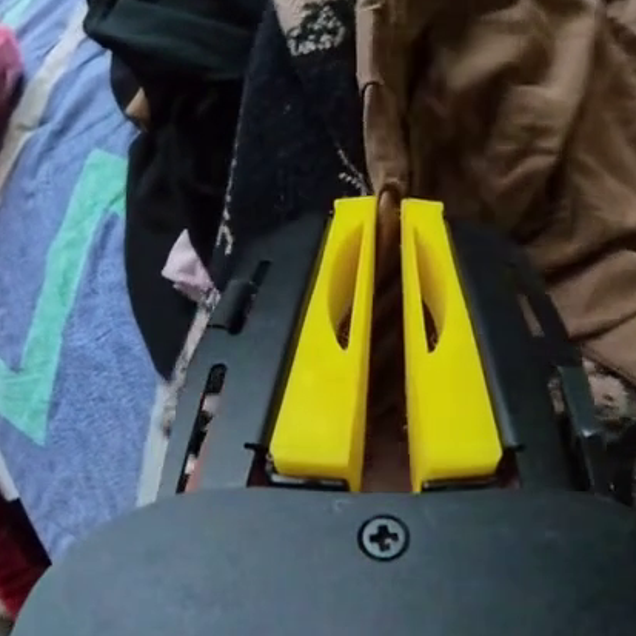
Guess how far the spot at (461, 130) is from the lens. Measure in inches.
7.4 in
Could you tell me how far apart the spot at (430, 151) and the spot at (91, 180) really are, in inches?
14.7 in
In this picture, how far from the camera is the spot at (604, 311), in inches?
8.0 in
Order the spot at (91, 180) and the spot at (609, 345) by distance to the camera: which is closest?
The spot at (609, 345)
